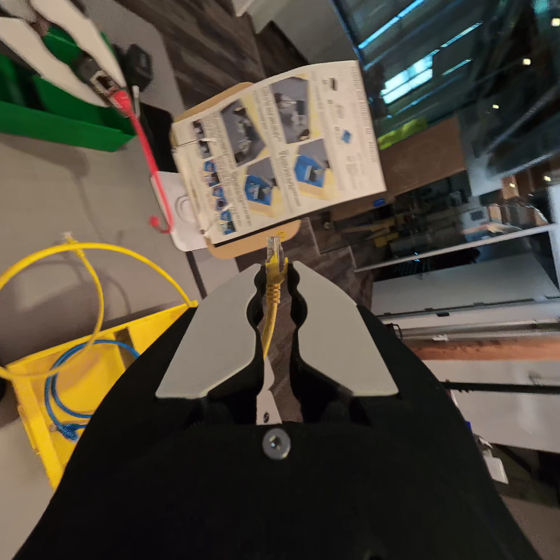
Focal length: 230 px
Depth estimate for point x=534, y=466, please. Measure in meters.
Answer: 4.85 meters
Let me check the distance from point x=534, y=466 to point x=32, y=342. Measure in meters.
Answer: 8.12 meters
Would you say point x=300, y=213 is behind point x=537, y=438, depth-wise, from the camera's view?
Answer: no
quick q: point x=501, y=288 under 5 meters from the cam?
Answer: yes
Could you check if point x=126, y=74 is closer to the camera than 1 meter?
Answer: yes
Estimate the distance between the camera and point x=369, y=73. Measure in meters.
Answer: 4.92 meters
Distance of point x=32, y=342 from the lens? Measure in meters.
Answer: 0.40 meters
What's the 3D distance point x=537, y=438 to point x=300, y=213? Measure in meters.
Answer: 6.15 meters
